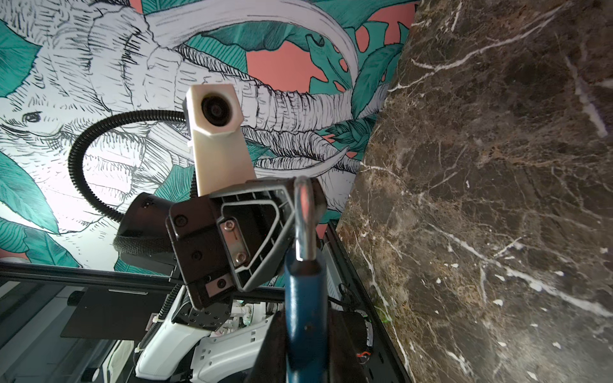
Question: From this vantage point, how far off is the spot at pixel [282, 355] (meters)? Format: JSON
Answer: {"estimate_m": 0.066}

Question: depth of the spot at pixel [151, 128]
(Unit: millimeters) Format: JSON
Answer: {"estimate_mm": 489}

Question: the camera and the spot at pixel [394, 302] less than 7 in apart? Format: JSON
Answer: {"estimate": false}

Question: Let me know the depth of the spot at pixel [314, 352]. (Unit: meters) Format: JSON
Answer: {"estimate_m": 0.068}

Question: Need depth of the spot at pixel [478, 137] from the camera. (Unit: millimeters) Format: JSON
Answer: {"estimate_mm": 267}

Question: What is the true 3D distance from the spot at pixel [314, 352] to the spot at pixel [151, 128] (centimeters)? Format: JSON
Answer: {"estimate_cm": 58.2}

